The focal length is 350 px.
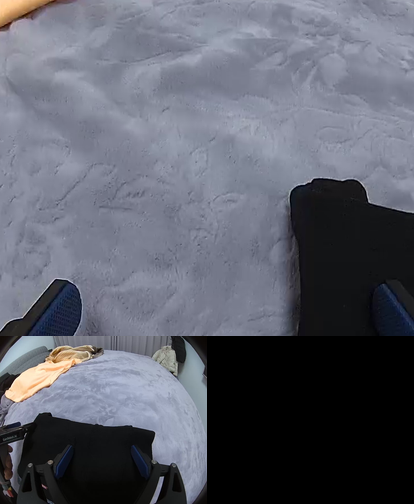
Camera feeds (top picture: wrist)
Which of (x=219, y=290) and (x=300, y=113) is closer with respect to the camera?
(x=219, y=290)

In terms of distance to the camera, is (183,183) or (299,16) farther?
(299,16)

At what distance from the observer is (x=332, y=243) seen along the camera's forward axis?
14.3cm

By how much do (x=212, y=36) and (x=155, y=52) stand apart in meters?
0.040

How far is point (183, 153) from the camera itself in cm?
18.2

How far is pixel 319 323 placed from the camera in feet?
0.407

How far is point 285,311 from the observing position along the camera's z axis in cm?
14.0

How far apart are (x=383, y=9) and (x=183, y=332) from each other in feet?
0.917

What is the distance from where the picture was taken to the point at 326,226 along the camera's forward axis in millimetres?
150

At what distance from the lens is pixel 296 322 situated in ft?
0.451

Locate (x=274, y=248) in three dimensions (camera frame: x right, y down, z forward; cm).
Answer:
(3.0, 3.7, 15.5)

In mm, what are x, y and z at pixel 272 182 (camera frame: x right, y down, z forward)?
(33, 7, 173)

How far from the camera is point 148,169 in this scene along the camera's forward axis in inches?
6.98

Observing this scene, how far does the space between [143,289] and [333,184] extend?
10.4 centimetres

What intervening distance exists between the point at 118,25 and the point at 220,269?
0.185 m

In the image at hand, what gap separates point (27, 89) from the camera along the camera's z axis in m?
0.210

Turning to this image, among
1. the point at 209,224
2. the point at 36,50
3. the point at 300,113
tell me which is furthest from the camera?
the point at 36,50

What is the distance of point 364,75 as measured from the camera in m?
0.213

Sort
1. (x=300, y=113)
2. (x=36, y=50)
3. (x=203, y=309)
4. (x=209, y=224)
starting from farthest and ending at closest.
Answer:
(x=36, y=50) → (x=300, y=113) → (x=209, y=224) → (x=203, y=309)

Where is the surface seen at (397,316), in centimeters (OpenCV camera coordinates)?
(5.7, 4.4, 8.7)

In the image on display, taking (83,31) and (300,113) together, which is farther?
(83,31)

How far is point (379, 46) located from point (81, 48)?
21.6 centimetres

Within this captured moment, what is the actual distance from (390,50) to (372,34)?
0.066 feet
